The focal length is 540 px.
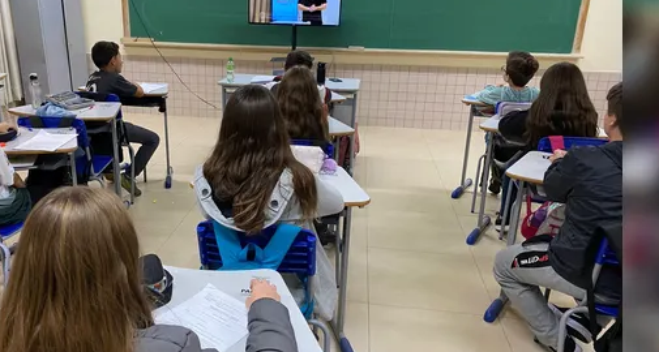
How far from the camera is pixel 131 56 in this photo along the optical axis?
19.5ft

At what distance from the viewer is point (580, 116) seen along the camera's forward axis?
9.52 ft

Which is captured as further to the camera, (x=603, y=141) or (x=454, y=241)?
(x=454, y=241)

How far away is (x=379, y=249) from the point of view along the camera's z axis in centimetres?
326

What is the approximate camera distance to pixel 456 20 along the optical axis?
564 cm

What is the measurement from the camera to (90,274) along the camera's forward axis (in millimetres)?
921

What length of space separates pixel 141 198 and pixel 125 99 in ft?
2.54

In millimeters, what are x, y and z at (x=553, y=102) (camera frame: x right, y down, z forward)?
(1135, -377, 2889)

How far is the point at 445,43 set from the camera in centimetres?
572

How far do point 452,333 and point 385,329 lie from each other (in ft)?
0.98

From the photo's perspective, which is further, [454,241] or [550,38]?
[550,38]

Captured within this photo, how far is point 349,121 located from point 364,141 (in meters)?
1.01

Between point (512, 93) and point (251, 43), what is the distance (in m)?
3.06

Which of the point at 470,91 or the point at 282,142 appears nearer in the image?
the point at 282,142

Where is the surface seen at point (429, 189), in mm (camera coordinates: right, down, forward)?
(768, 105, 4293)

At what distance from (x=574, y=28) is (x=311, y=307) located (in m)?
4.87

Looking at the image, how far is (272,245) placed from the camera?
1.68 metres

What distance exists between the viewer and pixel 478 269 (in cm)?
311

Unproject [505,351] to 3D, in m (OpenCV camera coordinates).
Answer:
(0.75, 0.75, 2.44)

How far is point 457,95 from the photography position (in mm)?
5923

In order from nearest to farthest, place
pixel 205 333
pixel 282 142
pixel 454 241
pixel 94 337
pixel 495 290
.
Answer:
pixel 94 337
pixel 205 333
pixel 282 142
pixel 495 290
pixel 454 241

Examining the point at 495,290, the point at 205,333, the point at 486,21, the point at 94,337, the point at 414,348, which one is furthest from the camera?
the point at 486,21

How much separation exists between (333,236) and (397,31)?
323 cm
